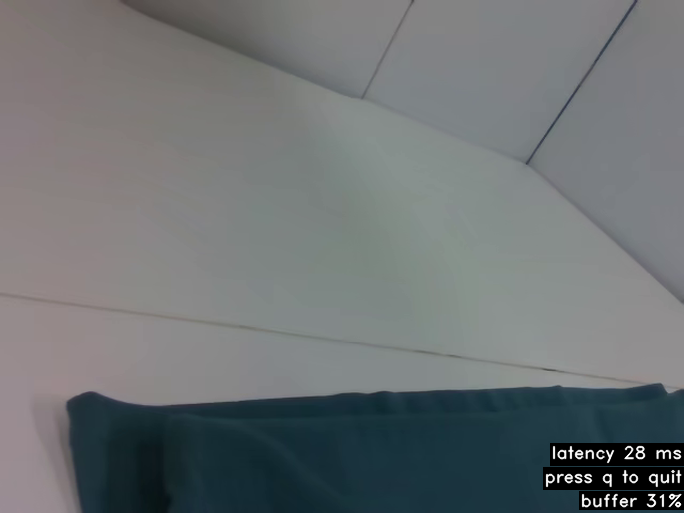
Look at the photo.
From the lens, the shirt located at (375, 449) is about 36.2 centimeters away.
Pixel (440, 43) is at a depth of 102.1 centimeters.
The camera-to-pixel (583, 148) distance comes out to 115.7 centimeters.
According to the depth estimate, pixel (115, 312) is 35.6 centimeters from the camera.
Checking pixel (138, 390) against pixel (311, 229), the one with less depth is pixel (138, 390).
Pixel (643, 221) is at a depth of 104.1 centimeters.
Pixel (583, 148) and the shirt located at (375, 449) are 94.6 centimeters apart.
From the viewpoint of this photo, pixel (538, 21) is 106.1 centimeters away.
